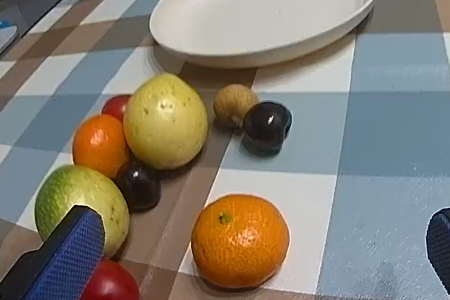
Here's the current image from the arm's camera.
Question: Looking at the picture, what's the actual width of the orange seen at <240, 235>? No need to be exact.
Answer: about 0.04 metres

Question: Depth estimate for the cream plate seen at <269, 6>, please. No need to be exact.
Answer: about 0.34 metres

